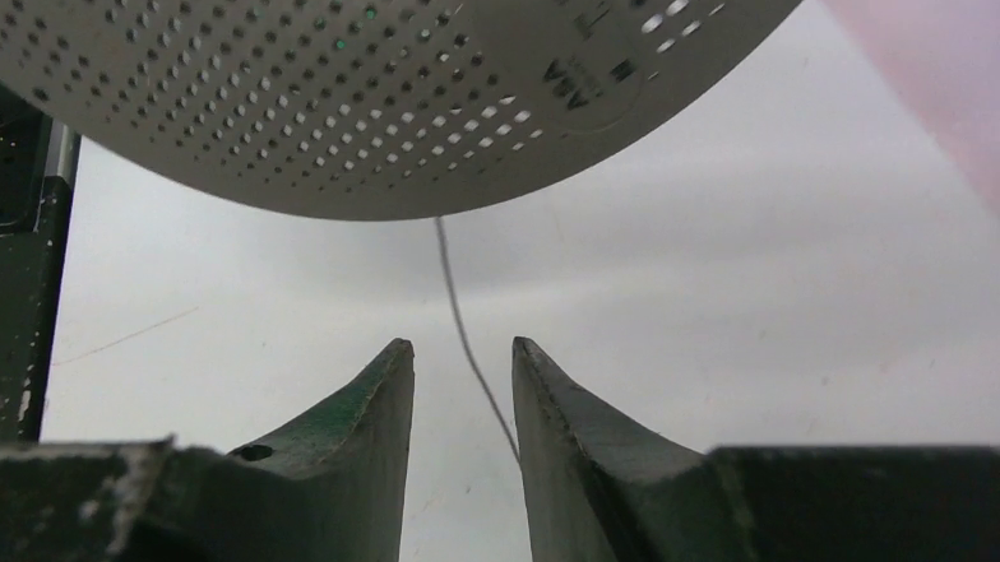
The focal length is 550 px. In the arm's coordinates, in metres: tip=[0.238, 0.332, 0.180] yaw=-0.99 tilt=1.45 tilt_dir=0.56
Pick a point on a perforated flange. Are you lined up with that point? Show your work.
Perforated flange: pixel (365, 93)
Spot straight below the gripper: (412, 485)
Error right in the picture ≈ -0.028 m
Error up in the picture ≈ 0.022 m
Picture right, in the arm's axes = (cos(yaw), sin(yaw)) = (cos(-0.99), sin(-0.99)) = (0.549, -0.836)
Picture up, in the arm's axes = (-sin(yaw), cos(yaw)) = (0.836, 0.549)
Move = error right · picture right + error up · picture up = -0.028 · (0.549, -0.836) + 0.022 · (0.836, 0.549) = (0.003, 0.035) m
New position = tip + move = (0.238, 0.332) + (0.003, 0.035) = (0.241, 0.367) m
Length of the move = √(0.003² + 0.035²) = 0.035 m
Lined up (within 0.02 m)? 0.035 ≥ 0.02, so no
